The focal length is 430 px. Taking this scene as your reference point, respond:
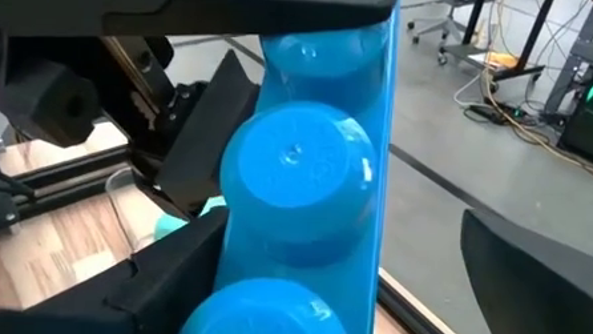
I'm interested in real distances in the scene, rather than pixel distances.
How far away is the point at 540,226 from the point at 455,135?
78.7cm

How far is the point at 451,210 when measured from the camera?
202.9cm

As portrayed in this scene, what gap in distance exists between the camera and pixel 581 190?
7.366 feet

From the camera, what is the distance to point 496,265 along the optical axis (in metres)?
0.089

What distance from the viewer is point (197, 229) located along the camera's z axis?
0.090 m

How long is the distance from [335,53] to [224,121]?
7.5cm

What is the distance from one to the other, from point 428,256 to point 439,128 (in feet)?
3.607

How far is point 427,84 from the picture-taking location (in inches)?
122.81

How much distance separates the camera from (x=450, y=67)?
3415 mm

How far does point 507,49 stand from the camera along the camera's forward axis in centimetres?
326.3

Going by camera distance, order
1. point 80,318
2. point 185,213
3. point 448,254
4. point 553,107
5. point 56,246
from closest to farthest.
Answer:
1. point 80,318
2. point 185,213
3. point 56,246
4. point 448,254
5. point 553,107

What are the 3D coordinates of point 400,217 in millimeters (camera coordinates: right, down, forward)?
(475, 228, 1957)

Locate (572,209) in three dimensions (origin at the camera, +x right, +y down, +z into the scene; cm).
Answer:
(138.3, 21.3, 211.5)

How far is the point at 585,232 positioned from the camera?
78.07 inches

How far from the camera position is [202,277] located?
0.084 meters

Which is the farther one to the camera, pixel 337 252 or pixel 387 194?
pixel 387 194

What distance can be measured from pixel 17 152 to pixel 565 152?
9.064ft

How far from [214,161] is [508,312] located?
9.5 centimetres

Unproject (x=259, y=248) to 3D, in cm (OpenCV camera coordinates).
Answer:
(-0.7, 1.5, 8.0)

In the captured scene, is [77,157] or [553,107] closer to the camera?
[77,157]

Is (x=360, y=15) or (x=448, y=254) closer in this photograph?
(x=360, y=15)

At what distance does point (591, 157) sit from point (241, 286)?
2.947 metres

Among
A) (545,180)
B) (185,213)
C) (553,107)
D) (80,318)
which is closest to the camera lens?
(80,318)
